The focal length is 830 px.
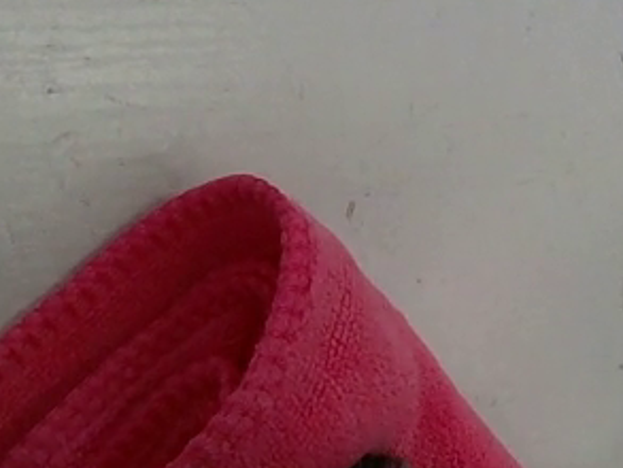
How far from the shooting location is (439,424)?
14.7 centimetres

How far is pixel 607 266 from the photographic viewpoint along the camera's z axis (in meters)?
0.22

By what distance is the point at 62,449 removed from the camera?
137 mm

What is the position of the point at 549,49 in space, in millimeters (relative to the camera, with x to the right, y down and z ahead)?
(59, -46, 207)

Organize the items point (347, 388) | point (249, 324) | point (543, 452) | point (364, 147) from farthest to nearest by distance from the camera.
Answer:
point (543, 452), point (364, 147), point (249, 324), point (347, 388)

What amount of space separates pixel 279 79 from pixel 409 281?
2.02 inches

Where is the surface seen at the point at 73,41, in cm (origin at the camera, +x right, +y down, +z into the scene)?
(-3.7, -3.0, 14.3)

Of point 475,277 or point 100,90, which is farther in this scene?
point 475,277

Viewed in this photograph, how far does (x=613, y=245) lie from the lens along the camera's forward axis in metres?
0.22

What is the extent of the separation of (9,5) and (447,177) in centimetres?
9.4

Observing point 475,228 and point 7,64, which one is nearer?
point 7,64

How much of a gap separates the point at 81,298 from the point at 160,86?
3.9 centimetres

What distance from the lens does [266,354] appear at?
0.389 feet

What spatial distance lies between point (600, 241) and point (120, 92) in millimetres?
135

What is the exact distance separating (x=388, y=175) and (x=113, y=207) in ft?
0.20

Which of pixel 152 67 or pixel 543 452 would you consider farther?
pixel 543 452

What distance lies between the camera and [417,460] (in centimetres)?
14.3

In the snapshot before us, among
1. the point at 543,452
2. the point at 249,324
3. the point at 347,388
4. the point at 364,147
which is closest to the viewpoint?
the point at 347,388

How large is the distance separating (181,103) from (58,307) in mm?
42

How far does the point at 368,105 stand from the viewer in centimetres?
17.6

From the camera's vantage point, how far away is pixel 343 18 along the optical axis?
17.2 centimetres

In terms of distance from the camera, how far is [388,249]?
0.18 m

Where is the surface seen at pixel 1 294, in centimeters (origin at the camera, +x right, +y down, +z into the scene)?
(-4.8, 1.0, 13.6)
